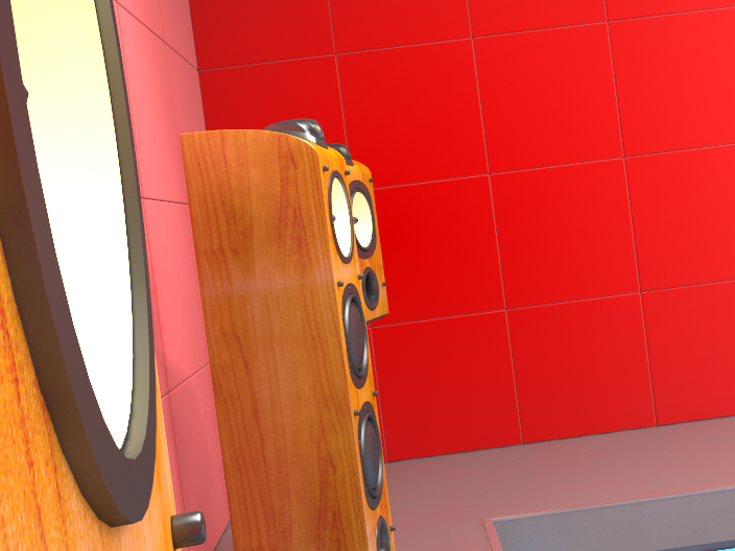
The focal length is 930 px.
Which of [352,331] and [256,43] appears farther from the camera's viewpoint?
[256,43]

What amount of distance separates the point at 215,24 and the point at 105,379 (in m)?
3.31

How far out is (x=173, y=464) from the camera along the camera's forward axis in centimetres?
236

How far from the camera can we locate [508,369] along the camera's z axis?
338cm

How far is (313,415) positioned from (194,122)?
1874 millimetres

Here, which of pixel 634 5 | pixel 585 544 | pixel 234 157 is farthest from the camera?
pixel 634 5

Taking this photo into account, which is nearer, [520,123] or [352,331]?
[352,331]

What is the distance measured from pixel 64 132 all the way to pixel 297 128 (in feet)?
4.49

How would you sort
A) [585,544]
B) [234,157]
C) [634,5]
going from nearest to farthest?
1. [234,157]
2. [585,544]
3. [634,5]

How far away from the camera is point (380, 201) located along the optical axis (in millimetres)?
3362

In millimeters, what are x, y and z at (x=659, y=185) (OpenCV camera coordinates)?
(1071, -331, 3337)

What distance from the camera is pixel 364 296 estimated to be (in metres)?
2.10

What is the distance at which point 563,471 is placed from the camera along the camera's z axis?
2.98 m

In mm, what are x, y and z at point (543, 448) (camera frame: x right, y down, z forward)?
(629, 618, 3300)

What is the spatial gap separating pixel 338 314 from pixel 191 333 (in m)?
1.32

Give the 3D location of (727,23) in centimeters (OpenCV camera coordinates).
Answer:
(132, -93, 330)

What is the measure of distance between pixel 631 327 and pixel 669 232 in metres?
0.38

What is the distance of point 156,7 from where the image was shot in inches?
110

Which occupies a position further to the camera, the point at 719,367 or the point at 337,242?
the point at 719,367

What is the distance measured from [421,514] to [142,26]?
1608mm

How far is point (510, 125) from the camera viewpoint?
11.0 feet

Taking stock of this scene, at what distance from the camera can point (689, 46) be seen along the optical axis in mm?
3310

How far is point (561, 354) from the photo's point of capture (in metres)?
3.37
